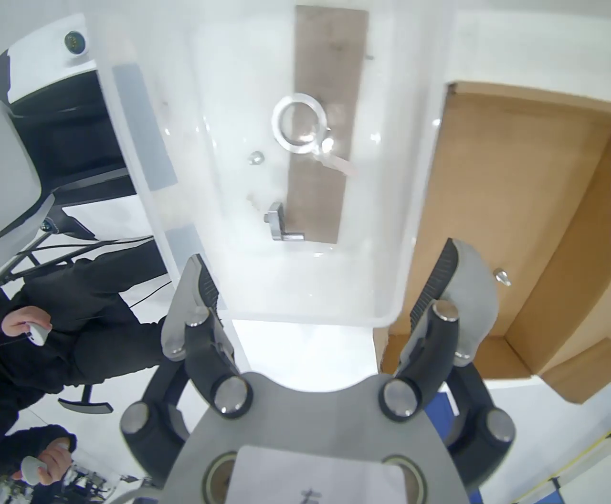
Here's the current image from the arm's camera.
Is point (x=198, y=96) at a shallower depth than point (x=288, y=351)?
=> yes
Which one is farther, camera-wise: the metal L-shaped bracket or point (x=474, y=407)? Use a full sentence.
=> Of the pair the metal L-shaped bracket and point (x=474, y=407), the one farther out is the metal L-shaped bracket.
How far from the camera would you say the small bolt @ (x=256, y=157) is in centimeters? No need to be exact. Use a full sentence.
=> The small bolt @ (x=256, y=157) appears at a camera distance of 23 cm.
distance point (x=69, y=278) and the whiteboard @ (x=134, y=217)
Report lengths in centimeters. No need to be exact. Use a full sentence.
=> I don't see the whiteboard anywhere in the frame.
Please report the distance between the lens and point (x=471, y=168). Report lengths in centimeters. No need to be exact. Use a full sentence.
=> Along the camera's viewing axis, point (x=471, y=168) is 22 cm out.
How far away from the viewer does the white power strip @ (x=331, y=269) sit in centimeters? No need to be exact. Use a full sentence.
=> I'd need a view that shows the white power strip, and this one doesn't.
